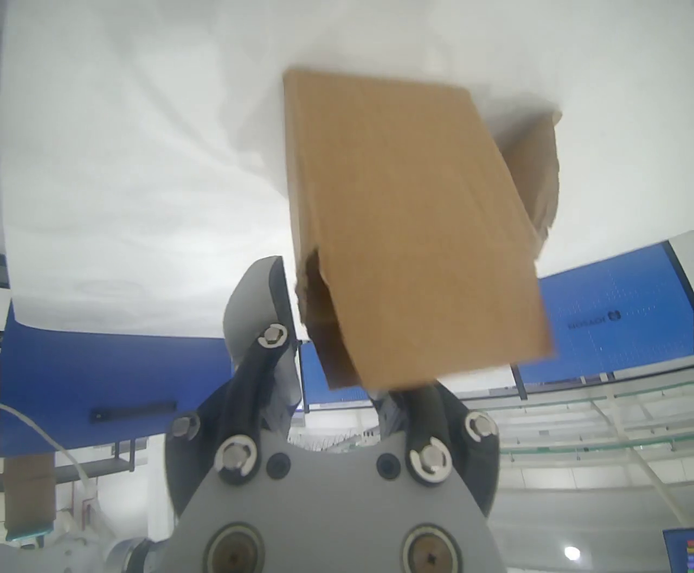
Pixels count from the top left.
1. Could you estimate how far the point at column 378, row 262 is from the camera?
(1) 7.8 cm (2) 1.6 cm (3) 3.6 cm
1
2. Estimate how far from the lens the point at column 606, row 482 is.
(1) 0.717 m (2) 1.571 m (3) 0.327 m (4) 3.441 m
4
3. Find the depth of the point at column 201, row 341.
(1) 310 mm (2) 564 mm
2
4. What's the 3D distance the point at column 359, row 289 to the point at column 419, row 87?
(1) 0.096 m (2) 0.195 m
1
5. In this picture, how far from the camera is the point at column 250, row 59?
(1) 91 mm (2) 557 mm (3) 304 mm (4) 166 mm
1
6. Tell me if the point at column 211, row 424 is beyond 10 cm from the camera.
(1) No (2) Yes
1
